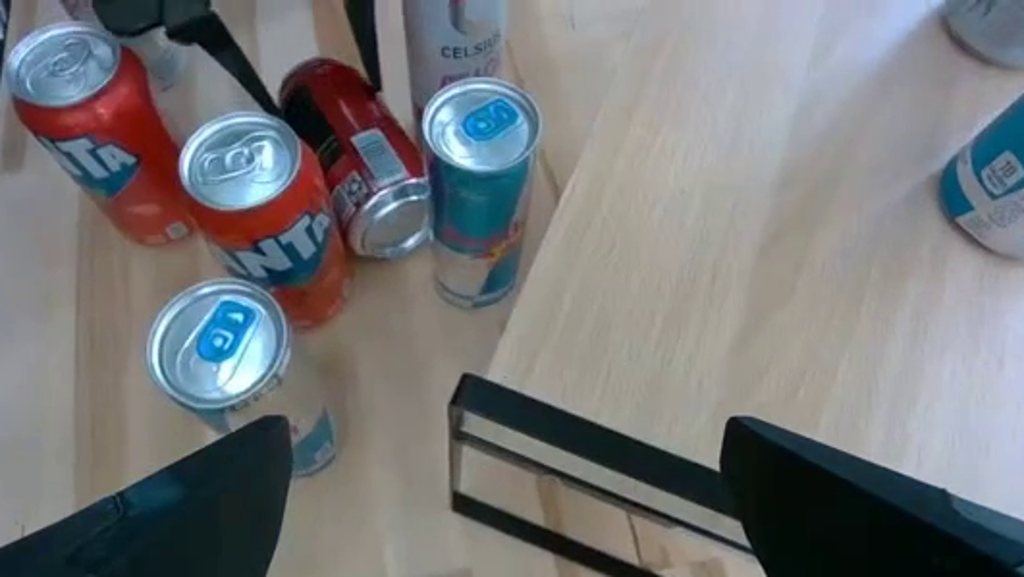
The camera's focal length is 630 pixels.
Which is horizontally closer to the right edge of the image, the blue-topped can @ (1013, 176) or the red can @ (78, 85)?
the blue-topped can
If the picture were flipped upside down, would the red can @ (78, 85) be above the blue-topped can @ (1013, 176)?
no
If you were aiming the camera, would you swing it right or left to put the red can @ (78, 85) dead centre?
left
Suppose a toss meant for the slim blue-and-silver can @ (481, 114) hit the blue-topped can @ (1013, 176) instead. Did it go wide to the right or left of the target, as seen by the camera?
right
